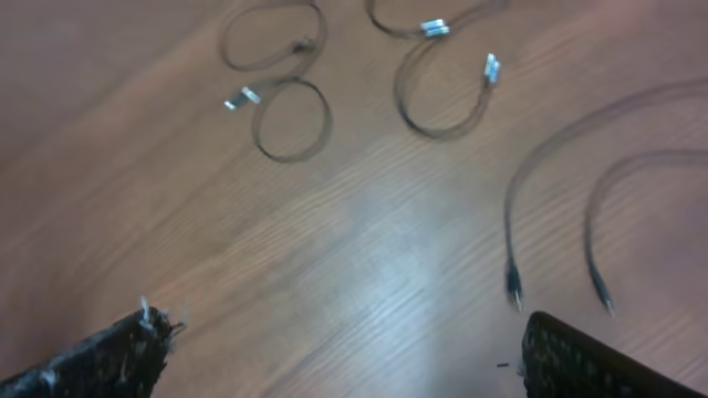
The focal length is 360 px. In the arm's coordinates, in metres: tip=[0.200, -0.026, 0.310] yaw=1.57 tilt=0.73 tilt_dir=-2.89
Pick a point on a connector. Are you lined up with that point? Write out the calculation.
Connector: at (492, 66)
Going straight down, the gripper lands at: (416, 305)
Gap right in the image ≈ 0.108 m
Gap up in the image ≈ 0.287 m
Image right, in the arm's axes = (cos(yaw), sin(yaw)) = (cos(1.57), sin(1.57)) = (0.001, 1.000)
Image up, in the arm's axes = (-sin(yaw), cos(yaw)) = (-1.000, 0.001)
Move = gap right · image right + gap up · image up = 0.108 · (0.001, 1.000) + 0.287 · (-1.000, 0.001) = (-0.287, 0.108) m
Target = tip + move = (0.200, -0.026) + (-0.287, 0.108) = (-0.087, 0.082) m
Length of the move = √((-0.287)² + 0.108²) = 0.307 m
Lined up (within 0.02 m)? 0.307 ≥ 0.02, so no
